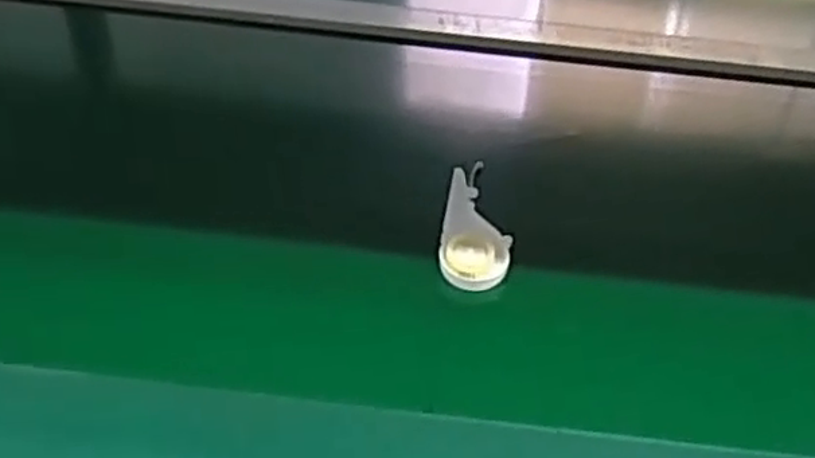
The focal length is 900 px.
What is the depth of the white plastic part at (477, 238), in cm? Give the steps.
Opposite edges: (482, 161), (469, 293)
Actual size ≈ 8.9 cm
Size in the image = sqrt((482 - 469)^2 + (293 - 161)^2) = 133 px
Distance = focal length * actual size / size in the image = 900 * 8.9 / 133 = 60.2 cm
